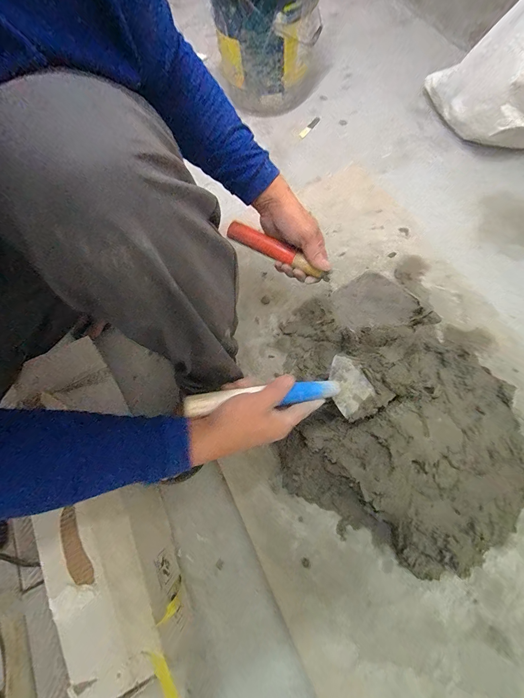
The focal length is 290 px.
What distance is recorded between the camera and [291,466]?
49.8cm

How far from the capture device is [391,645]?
0.438 metres

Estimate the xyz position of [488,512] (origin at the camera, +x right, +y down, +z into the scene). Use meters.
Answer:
(0.336, 0.243, 0.432)

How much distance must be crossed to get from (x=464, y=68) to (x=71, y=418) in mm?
1115

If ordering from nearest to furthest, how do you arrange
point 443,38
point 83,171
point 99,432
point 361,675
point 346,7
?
1. point 83,171
2. point 99,432
3. point 361,675
4. point 443,38
5. point 346,7

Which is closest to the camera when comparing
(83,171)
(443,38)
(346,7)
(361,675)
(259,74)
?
(83,171)

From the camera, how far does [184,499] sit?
0.548 meters

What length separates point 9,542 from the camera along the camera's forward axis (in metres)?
0.409

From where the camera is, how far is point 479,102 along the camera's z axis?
71.3 centimetres

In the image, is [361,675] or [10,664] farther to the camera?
[361,675]

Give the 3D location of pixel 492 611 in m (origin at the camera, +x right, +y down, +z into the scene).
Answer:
(0.351, 0.401, 0.443)

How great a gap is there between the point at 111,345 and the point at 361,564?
636 mm

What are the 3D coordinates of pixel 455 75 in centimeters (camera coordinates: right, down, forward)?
(49.0, -69.1, 73.5)

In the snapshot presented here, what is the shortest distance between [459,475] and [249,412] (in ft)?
1.158

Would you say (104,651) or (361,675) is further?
(361,675)

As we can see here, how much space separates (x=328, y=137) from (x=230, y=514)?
1.034 m

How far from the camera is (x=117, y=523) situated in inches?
16.00

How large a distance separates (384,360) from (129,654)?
50.2 centimetres

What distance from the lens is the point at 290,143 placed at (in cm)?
84.8

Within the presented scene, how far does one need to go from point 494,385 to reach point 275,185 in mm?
485

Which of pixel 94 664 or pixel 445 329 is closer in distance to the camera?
pixel 94 664

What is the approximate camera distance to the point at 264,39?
72.5 centimetres

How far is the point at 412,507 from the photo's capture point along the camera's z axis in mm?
434
